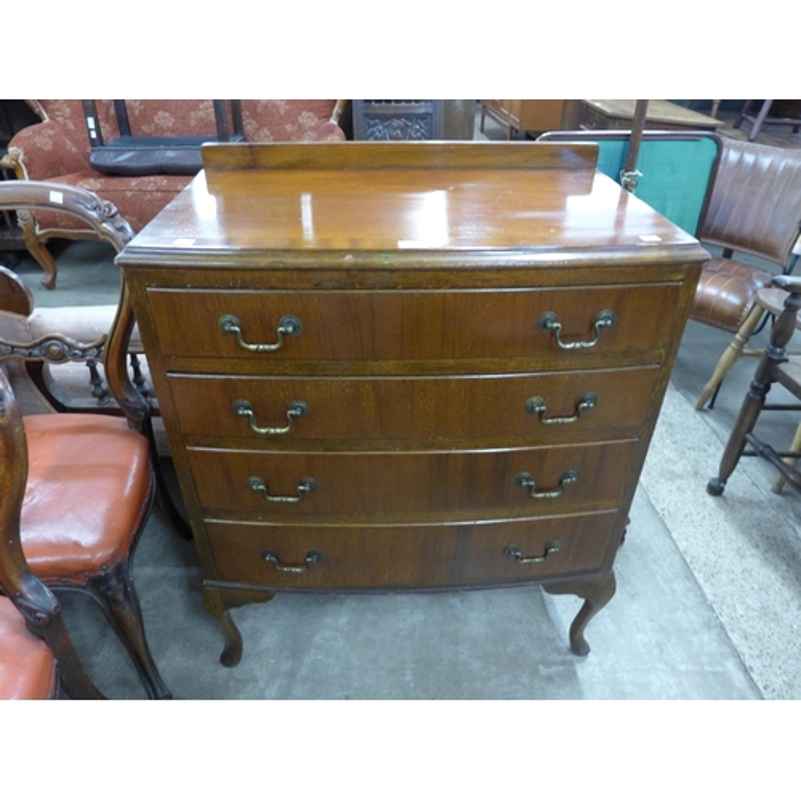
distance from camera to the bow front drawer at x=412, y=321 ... 1144 millimeters
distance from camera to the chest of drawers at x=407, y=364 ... 1182 millimeters
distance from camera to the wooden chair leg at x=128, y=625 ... 1375 millimeters
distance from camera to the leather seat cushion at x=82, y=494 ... 1332 millimeters
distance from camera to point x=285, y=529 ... 1351 millimeters
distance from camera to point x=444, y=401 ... 1219 millimeters
